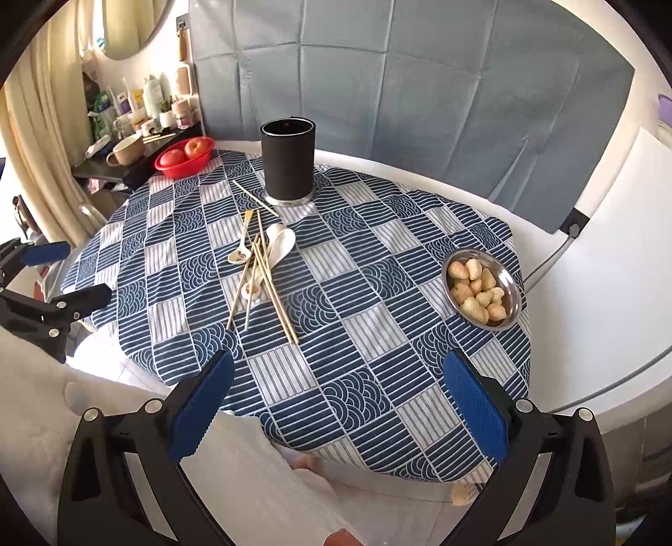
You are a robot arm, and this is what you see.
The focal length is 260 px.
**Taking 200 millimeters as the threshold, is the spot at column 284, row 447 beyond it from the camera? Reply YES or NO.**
YES

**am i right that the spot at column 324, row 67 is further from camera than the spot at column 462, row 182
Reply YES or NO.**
NO

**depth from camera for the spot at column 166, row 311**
The spot at column 166, row 311 sits about 365 millimeters away.

